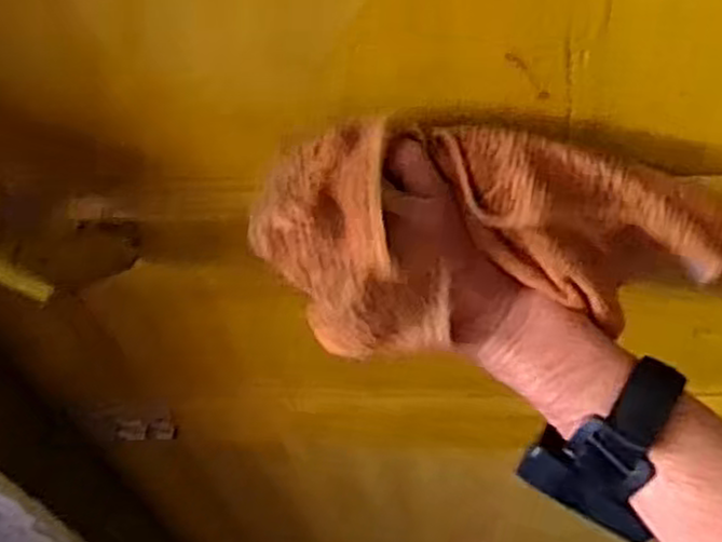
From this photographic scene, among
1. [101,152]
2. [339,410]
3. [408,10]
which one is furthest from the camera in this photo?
[339,410]

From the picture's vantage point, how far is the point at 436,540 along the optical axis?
877mm

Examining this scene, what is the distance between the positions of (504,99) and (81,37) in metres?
0.190

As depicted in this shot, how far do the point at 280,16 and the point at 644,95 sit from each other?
16.4cm

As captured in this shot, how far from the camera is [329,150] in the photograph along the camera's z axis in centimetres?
35.3

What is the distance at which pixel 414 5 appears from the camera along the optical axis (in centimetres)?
33.1

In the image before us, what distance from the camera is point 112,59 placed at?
371 mm

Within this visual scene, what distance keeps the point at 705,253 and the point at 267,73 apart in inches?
8.49

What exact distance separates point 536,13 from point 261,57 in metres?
0.119

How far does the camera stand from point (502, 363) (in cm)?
38.6

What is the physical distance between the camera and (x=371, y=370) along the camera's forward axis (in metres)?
0.587

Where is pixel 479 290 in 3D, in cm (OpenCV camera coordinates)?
(5.6, 0.9, 38.4)

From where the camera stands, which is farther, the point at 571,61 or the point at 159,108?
the point at 159,108

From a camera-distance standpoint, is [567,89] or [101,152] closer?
[567,89]

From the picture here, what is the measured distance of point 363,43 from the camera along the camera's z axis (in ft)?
1.144

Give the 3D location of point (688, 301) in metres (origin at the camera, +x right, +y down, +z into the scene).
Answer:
(0.201, 0.019, 0.500)

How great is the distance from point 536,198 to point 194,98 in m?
0.166

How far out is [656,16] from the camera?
32.6 centimetres

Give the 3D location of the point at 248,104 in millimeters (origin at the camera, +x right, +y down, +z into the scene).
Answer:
(-53, -78, 384)

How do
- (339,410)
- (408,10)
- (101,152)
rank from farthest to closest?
(339,410) → (101,152) → (408,10)

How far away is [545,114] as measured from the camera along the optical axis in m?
0.375

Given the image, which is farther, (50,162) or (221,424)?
(221,424)

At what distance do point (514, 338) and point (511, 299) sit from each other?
18 mm
